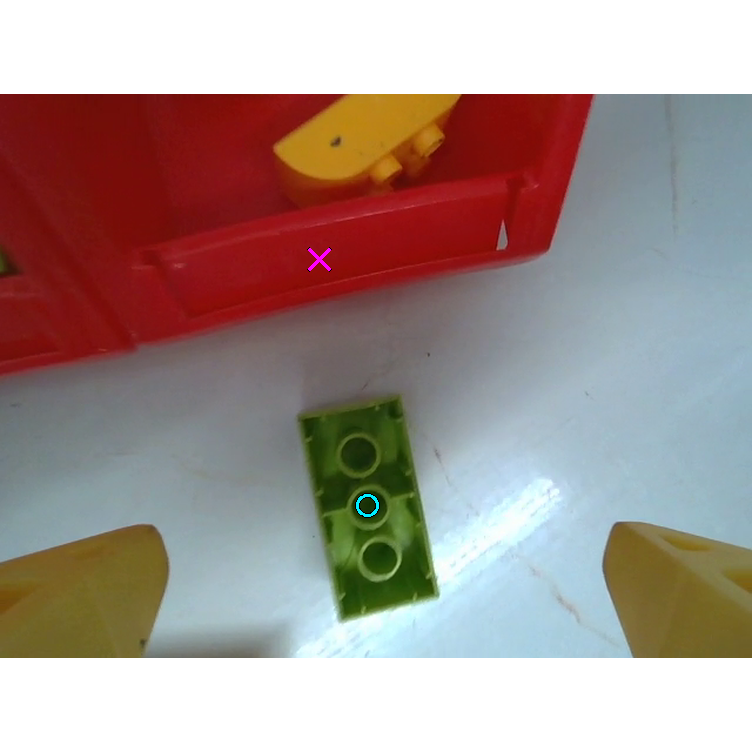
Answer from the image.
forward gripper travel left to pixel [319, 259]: 53 millimetres.
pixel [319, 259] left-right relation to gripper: Left.
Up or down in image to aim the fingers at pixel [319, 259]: Up.
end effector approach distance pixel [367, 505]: 42 millimetres.
